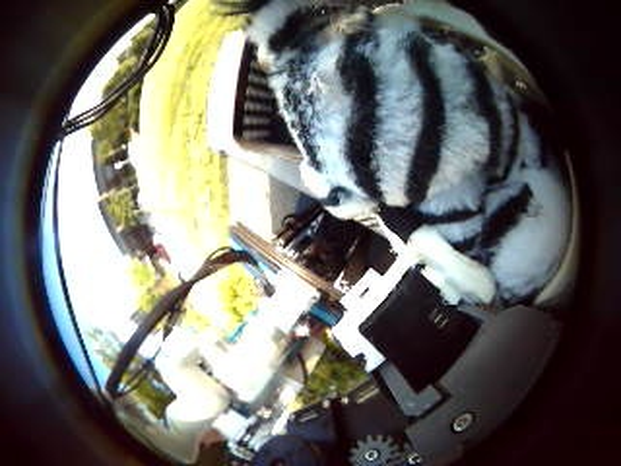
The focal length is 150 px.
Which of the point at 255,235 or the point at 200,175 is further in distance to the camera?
the point at 200,175

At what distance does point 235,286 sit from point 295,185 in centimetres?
205.3

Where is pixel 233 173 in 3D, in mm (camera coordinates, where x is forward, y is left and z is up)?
(1428, 823, 598)

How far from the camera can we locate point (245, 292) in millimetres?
1931

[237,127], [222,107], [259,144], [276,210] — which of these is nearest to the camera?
[237,127]

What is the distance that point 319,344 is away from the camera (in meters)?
0.856

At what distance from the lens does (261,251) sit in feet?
1.432

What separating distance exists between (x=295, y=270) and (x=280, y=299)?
9.6cm

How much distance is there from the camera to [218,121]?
1.605 ft

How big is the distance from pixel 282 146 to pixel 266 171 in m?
0.170

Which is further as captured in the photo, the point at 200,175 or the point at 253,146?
the point at 200,175

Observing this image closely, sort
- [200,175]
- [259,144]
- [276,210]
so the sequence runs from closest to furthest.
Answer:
[259,144], [276,210], [200,175]

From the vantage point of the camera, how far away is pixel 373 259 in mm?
688

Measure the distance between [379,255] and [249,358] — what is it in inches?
25.61

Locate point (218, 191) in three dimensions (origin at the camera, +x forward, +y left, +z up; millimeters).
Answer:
(1702, 1197, 493)

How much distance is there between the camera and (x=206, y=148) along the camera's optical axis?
1.429m

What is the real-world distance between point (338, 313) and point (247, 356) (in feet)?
0.909

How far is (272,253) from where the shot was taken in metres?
0.438

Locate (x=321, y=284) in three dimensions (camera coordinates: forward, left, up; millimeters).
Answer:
(406, -33, -159)

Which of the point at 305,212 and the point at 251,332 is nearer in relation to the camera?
the point at 251,332

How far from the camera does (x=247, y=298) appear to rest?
1.867 m

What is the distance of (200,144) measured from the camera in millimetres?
1457

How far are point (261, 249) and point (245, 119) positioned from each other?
377mm
